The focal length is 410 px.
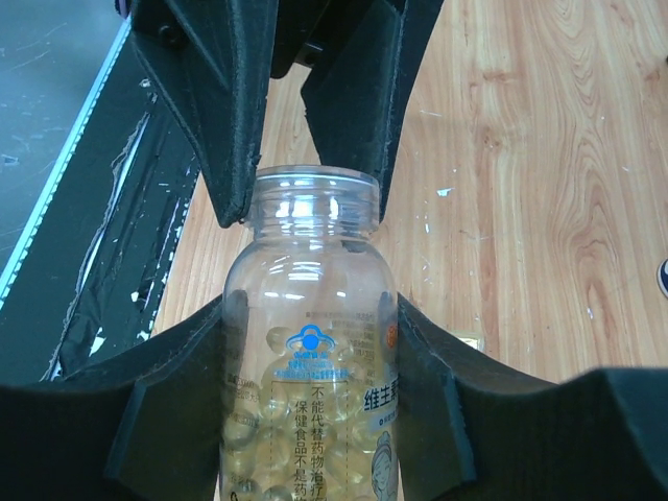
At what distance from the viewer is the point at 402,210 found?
36.7 centimetres

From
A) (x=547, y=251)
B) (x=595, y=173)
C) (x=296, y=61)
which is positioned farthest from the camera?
(x=595, y=173)

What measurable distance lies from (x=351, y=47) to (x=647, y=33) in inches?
20.97

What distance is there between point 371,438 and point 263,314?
1.53 inches

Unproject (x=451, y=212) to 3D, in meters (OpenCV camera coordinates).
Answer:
(0.109, -0.032, 0.369)

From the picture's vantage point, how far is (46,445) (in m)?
0.05

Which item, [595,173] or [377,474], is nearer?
[377,474]

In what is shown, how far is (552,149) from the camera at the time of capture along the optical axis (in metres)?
0.40

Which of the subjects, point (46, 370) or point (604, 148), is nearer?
point (46, 370)

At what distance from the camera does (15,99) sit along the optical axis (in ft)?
1.27

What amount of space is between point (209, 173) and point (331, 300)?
53 mm

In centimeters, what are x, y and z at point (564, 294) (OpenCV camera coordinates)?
(19.9, 4.0, 34.3)

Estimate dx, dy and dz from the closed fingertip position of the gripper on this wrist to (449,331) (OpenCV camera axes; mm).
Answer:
(101, 47, 176)

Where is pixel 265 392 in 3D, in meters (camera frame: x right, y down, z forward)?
(-0.015, 0.034, 0.094)

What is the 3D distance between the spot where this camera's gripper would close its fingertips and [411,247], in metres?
0.22

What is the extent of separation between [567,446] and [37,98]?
0.49 meters

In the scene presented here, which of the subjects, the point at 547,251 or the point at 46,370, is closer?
the point at 46,370

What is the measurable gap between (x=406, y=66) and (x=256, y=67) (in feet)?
0.17

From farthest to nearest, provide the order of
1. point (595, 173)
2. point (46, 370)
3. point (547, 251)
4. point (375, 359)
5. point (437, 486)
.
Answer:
point (595, 173)
point (547, 251)
point (46, 370)
point (375, 359)
point (437, 486)

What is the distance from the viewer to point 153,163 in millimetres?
371

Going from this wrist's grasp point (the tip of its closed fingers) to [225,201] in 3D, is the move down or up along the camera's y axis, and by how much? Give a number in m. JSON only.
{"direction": "up", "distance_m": 0.032}

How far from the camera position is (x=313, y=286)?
9.8 cm

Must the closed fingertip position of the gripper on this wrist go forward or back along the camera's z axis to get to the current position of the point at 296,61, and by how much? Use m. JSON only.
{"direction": "forward", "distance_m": 0.019}

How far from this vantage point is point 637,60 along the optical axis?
46.3 cm

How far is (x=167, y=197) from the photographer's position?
1.176 ft

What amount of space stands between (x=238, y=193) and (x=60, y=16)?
482mm

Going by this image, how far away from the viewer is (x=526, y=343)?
32.4 cm
